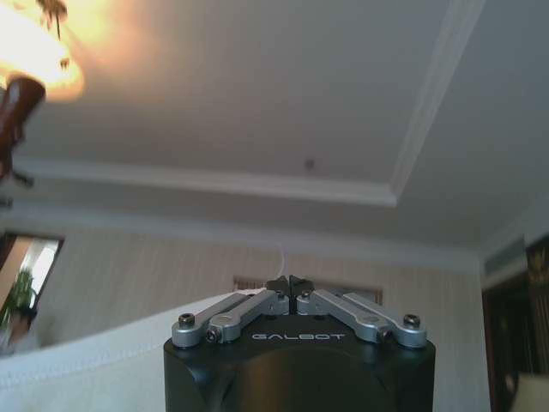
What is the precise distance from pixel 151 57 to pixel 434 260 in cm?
323.4

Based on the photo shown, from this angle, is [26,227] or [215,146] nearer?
[215,146]

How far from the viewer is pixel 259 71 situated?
190.4cm

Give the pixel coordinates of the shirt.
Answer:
[76,369]

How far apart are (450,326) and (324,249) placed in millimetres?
1441

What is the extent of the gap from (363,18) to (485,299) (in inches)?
115.79

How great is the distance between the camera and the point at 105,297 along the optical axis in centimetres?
391.9

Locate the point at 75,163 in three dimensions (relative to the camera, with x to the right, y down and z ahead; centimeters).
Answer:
(-200.8, -46.6, 344.1)

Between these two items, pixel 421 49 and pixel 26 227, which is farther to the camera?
pixel 26 227

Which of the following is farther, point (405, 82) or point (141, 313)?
point (141, 313)

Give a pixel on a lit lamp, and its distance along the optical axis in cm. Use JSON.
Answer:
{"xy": [39, 51], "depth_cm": 147.2}

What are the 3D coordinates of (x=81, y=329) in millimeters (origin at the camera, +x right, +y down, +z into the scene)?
(-2157, 1373, 3791)

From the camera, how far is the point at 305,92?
6.510ft

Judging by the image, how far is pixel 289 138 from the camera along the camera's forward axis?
8.015 feet

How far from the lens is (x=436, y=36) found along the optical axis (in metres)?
1.523

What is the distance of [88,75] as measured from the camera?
7.061 ft

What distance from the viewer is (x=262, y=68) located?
187.3cm

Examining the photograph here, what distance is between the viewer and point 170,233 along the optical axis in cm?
413.6

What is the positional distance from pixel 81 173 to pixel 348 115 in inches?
108.82
